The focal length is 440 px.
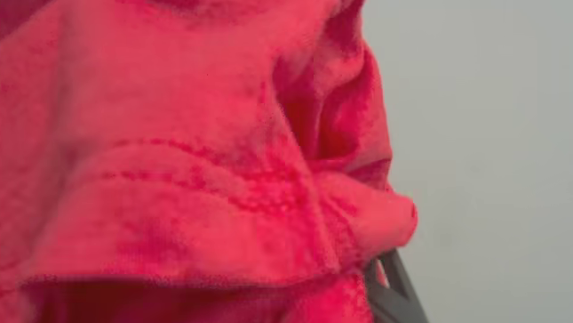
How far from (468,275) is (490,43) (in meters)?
0.307

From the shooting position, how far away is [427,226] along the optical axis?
22.80 inches

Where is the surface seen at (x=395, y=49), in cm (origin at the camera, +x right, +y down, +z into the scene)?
(13.8, -14.1, 54.8)

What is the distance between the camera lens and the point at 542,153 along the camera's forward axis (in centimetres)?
50.4

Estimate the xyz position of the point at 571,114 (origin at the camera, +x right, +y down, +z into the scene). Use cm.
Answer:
(33.8, -5.7, 48.2)

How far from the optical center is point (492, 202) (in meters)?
0.540

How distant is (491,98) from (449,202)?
14.5cm

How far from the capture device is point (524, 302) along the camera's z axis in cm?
54.6

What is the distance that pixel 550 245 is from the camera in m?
0.520

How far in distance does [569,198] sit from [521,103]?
13.5 centimetres

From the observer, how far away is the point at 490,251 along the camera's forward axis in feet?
1.810

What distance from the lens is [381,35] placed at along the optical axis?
54.9 cm

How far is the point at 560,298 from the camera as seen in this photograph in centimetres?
52.5

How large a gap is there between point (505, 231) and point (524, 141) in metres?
0.122

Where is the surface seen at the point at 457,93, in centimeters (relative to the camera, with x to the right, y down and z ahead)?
(21.3, -8.5, 53.1)

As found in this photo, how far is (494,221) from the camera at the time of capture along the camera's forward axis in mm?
543
